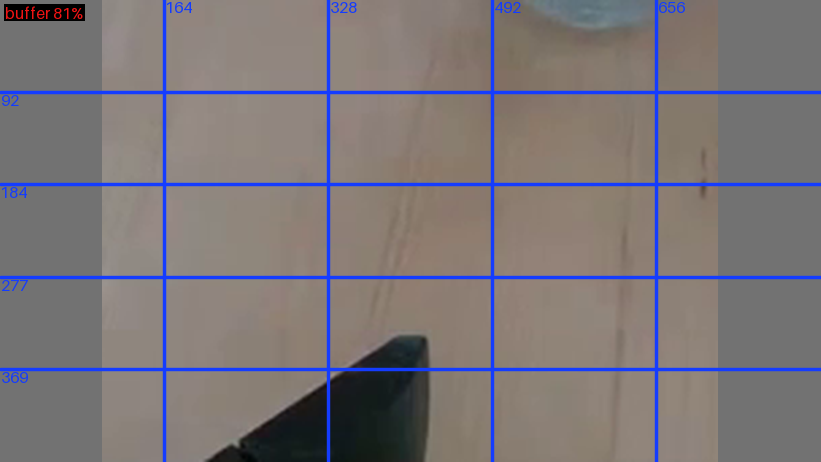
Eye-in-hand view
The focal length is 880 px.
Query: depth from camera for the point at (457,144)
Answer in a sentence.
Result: The depth is 17.9 centimeters.
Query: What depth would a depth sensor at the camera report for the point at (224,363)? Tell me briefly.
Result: 15.9 centimeters from the camera.
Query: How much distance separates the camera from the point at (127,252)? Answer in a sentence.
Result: It's roughly 16.6 centimeters from the lens.
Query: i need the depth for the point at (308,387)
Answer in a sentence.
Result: Its depth is about 15.8 centimeters.
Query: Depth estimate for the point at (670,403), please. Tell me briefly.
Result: Close to 16.0 centimeters.
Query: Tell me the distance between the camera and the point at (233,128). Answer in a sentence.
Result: The point at (233,128) sits about 17.7 centimeters away.
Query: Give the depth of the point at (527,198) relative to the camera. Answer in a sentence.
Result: It's about 17.5 centimeters away.
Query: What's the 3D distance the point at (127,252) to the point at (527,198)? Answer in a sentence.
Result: That's roughly 7.7 centimeters.
